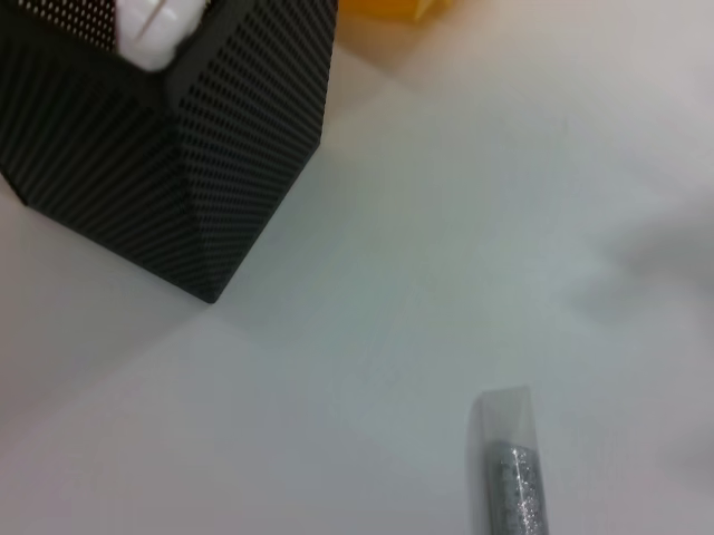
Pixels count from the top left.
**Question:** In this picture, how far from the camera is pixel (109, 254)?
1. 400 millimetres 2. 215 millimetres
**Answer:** 2.

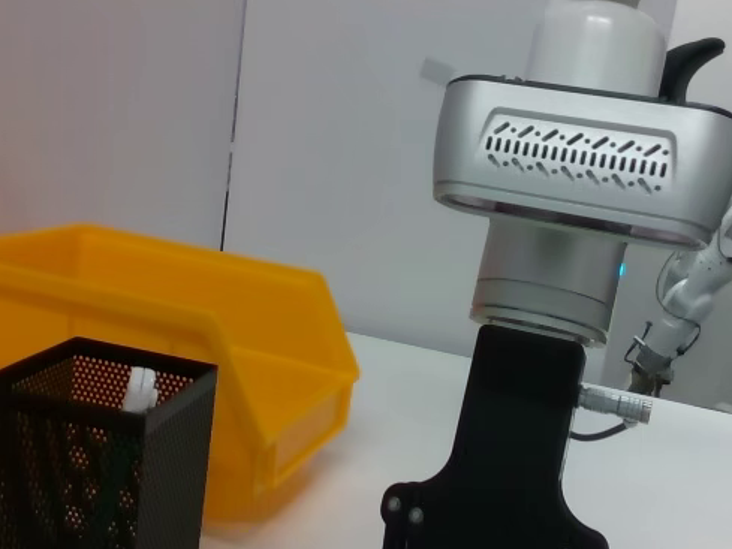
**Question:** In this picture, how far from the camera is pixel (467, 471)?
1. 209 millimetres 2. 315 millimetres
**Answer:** 2.

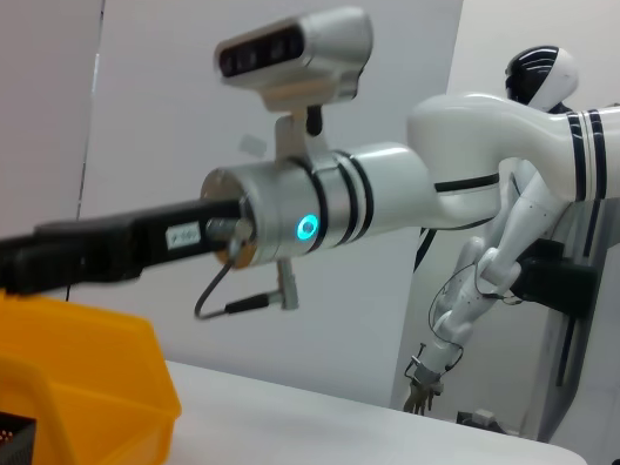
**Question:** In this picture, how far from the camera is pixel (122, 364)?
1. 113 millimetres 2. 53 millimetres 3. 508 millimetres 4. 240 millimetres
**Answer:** 3.

